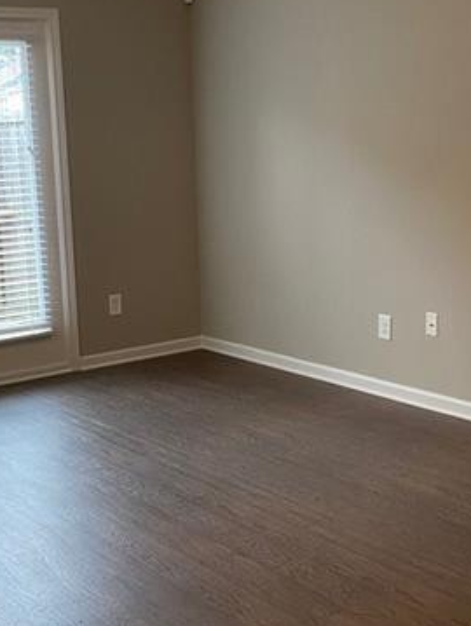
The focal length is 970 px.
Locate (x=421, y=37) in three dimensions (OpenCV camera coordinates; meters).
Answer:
(0.87, -1.30, 4.62)

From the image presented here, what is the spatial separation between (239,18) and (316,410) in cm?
235

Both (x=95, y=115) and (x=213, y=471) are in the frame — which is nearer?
(x=213, y=471)

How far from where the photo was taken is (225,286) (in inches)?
241

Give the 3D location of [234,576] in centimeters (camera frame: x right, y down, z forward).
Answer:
(0, 84, 311)

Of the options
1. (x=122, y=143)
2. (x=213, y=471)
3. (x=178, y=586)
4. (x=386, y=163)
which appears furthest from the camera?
(x=122, y=143)

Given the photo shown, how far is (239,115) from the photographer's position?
18.9 feet

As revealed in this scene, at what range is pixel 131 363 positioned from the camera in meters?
6.01

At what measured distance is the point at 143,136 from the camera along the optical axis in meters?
5.92

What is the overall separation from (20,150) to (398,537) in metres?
3.21

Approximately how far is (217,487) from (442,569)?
105 centimetres

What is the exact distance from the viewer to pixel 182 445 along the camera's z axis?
14.5 ft

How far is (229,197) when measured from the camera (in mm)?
5955

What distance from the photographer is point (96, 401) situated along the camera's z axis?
5.17 m

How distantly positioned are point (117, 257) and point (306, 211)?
124cm

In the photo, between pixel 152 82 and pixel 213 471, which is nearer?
pixel 213 471

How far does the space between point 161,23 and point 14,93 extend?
1.08 m

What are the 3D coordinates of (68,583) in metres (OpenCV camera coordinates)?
(-0.53, 0.86, 3.07)

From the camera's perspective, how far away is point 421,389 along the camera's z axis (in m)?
4.93

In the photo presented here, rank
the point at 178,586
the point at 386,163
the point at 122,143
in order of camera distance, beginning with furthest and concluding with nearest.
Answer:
1. the point at 122,143
2. the point at 386,163
3. the point at 178,586

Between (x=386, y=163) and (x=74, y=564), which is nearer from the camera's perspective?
(x=74, y=564)

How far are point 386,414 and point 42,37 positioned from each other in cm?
284

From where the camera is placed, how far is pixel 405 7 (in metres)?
4.67
